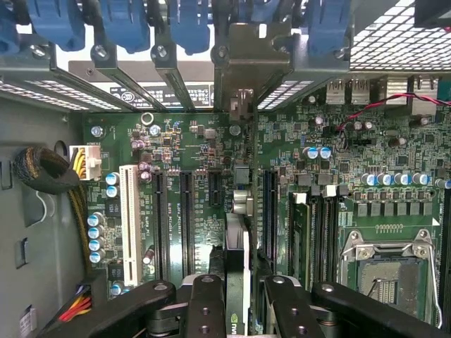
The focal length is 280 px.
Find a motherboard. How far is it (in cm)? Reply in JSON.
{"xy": [349, 198], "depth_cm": 21.3}
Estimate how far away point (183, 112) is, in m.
0.203
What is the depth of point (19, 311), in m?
0.145
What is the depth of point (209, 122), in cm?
20.5
